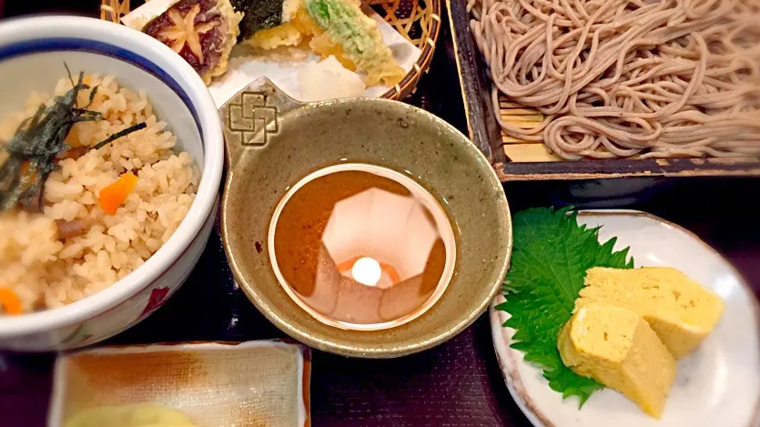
Width of the green shiso leaf please. In m, please. Answer: 0.077 m.
Guess how far the white oval plate at pixel [696, 392] is from the lens. In m, please. Answer: 0.306 m.
What width must the gripper clear to close on the brown dipping sauce (m)? Answer: 0.083 m.
Identify the one closer to the camera: the brown dipping sauce or the white tempura paper at pixel [266, 65]. Answer: The brown dipping sauce.
How far does the green shiso leaf lie from the point of view of this shot (m)? Answer: 0.327 m.
